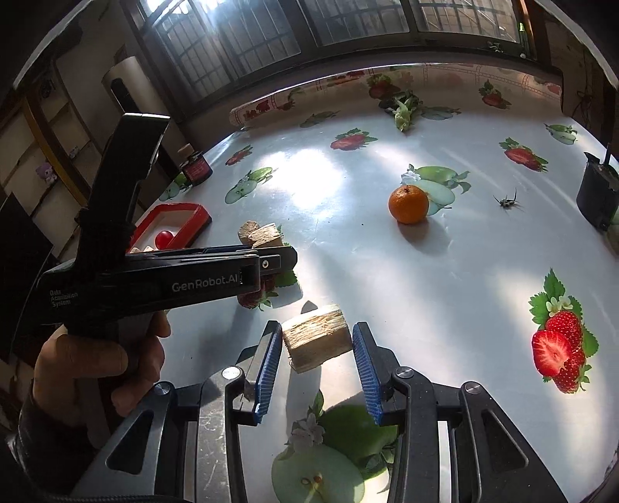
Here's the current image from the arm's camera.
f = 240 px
Question: If your gaze crosses the photo side to side and lands on the small orange @ x=409, y=203 earlier than the insect @ x=506, y=203, which edge is it heading toward, right or left?
Answer: right

Question: Turn this photo 90° to the right: does the insect @ x=506, y=203 end up below or above the small orange @ x=409, y=203?
Answer: below

Question: Starting at the camera, which would the arm touch after the longer straight move, the small orange @ x=409, y=203 or the similar pale chunk @ x=317, y=336?
Answer: the small orange

Question: In a camera frame with z pointing forward, is the z-offset from the small orange @ x=409, y=203 to the similar pale chunk @ x=317, y=336 positive or negative?
Answer: negative

